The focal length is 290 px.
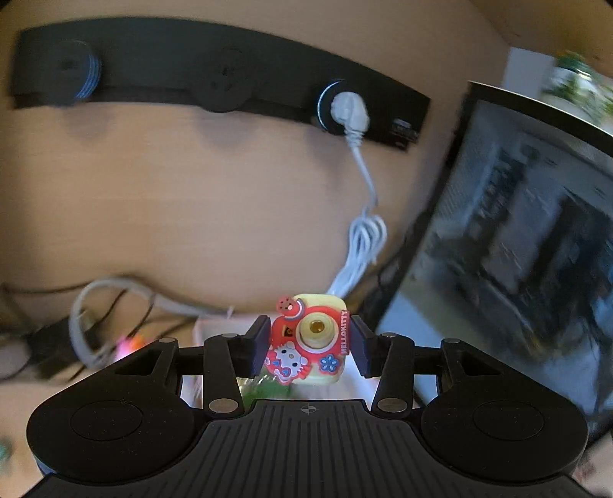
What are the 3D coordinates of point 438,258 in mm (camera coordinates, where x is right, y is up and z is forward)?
(166, -6, 339)

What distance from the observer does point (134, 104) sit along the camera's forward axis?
0.21 meters

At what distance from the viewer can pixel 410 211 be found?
1.460 feet

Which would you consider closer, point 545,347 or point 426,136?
point 545,347

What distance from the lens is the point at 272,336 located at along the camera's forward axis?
0.13 m

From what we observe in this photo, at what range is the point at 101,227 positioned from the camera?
0.26m

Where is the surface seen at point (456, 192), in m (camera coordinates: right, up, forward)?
(0.182, 0.076, 0.313)

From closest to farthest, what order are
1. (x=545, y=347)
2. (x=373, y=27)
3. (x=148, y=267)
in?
(x=545, y=347) < (x=373, y=27) < (x=148, y=267)

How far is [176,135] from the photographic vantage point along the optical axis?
0.25 meters

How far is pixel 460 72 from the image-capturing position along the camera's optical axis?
0.32 m

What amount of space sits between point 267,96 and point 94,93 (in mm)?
176

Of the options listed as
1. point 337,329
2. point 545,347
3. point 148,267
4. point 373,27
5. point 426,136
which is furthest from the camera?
point 426,136

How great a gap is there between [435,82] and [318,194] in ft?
0.78

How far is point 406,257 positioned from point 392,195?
10.2 centimetres

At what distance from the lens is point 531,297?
0.23m

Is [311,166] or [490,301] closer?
[490,301]

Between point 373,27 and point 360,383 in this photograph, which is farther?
point 360,383

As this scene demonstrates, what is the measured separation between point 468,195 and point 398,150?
124 millimetres

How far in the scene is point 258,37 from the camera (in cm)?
21.2

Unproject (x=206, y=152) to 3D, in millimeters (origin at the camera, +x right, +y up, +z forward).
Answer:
(-107, 106, 275)

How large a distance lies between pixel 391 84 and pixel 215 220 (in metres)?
0.27

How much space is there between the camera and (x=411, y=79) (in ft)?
1.00

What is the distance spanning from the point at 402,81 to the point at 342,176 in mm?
152
